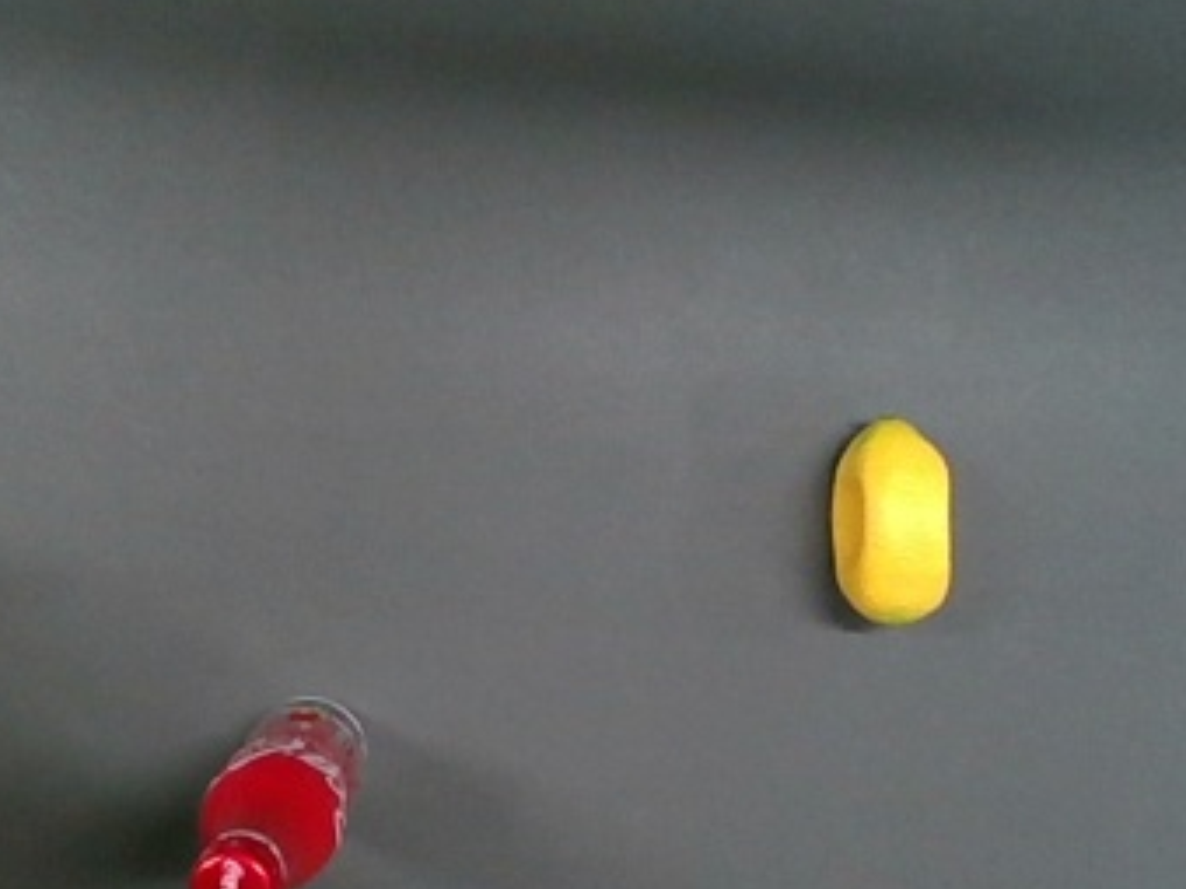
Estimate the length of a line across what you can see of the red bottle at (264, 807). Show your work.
Actual size ~ 5.0 cm
Opposite edges: (222, 774), (330, 858)
Size in the image = sqrt((330 - 222)**2 + (858 - 774)**2) = 137 px
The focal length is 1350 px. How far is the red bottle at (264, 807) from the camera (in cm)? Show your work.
Depth = focal length * actual size / size in the image = 1350 * 5.0 / 137 = 49.3 cm
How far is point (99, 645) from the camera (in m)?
0.609
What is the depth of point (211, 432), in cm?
60.0
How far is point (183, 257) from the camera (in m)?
0.593
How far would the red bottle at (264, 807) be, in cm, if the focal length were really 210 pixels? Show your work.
Depth = focal length * actual size / size in the image = 210 * 5.0 / 137 = 7.7 cm
